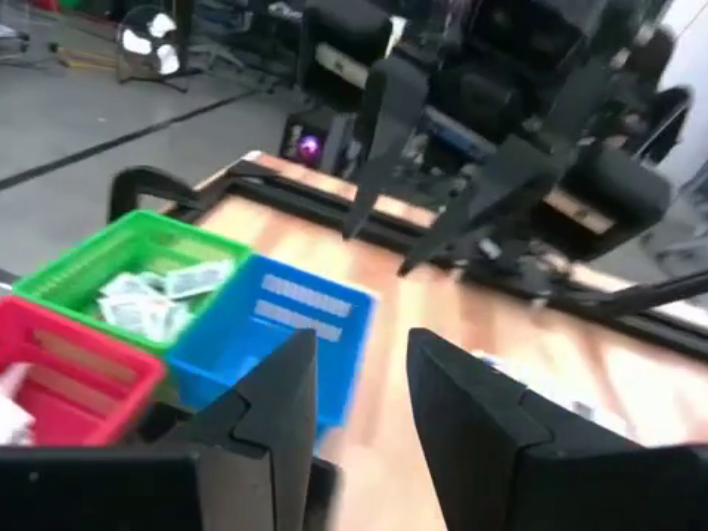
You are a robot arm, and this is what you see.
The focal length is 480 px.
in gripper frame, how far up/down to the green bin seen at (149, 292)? down by 9.7 cm
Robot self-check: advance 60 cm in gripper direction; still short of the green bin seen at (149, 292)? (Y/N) N
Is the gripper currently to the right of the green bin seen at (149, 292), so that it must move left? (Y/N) Y
